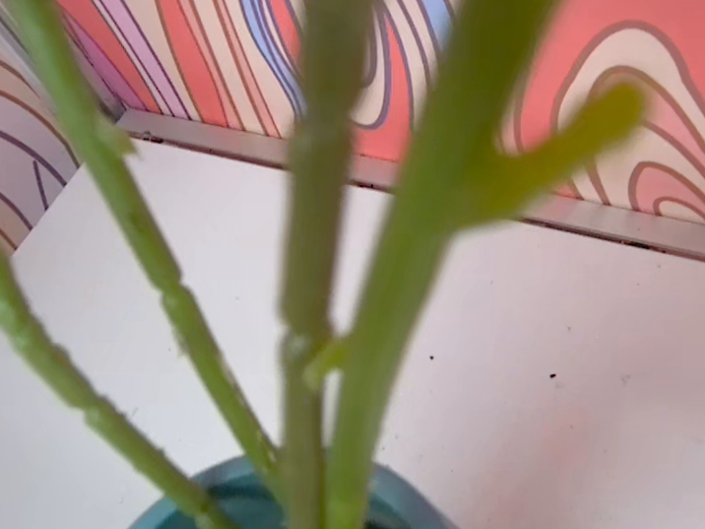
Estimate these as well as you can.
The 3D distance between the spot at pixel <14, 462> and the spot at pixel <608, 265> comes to 14.4 inches.
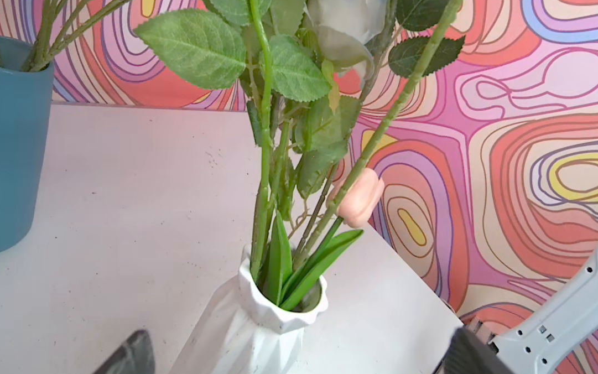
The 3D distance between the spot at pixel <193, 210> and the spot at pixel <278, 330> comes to 16.5 inches.
